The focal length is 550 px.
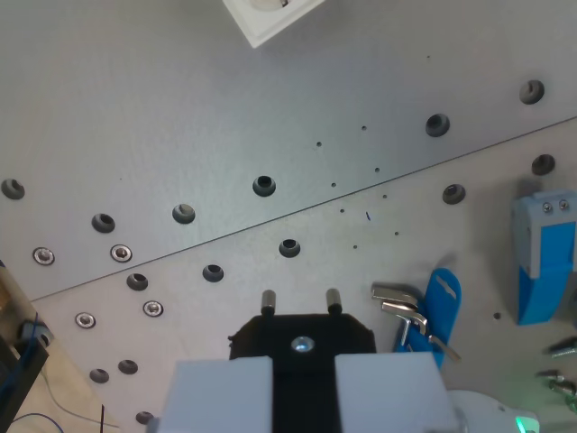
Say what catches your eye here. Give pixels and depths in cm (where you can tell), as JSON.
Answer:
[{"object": "grey worktop", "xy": [180, 108], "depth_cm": 40.7}, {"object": "black plug", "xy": [302, 335]}, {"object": "white socket", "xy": [270, 16], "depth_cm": 33.1}]

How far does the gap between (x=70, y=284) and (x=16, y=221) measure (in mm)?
69

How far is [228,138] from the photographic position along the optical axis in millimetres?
418

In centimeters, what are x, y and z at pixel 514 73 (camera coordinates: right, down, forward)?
(16.4, -11.3, 40.3)

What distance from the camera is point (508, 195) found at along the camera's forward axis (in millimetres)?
447

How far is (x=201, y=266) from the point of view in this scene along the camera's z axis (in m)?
0.47

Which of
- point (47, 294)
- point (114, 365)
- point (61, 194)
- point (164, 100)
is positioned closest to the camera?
point (164, 100)

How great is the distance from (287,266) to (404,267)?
102 millimetres

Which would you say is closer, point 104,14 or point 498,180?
point 104,14

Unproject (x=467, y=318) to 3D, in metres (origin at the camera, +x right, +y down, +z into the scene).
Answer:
(0.162, 0.083, 0.502)

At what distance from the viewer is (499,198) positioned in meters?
0.45

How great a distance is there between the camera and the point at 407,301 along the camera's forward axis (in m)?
0.48

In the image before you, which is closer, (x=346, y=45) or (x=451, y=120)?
(x=346, y=45)

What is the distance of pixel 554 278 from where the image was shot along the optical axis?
1.447 ft

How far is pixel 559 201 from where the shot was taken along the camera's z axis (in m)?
0.41

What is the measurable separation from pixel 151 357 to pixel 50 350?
1.35m

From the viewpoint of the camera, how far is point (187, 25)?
38.1 centimetres
